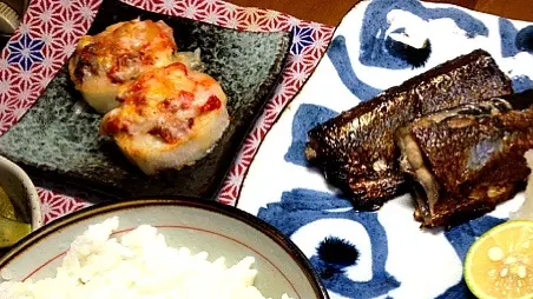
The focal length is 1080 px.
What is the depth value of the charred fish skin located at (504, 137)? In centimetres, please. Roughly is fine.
47
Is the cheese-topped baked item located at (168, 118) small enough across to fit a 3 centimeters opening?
No.
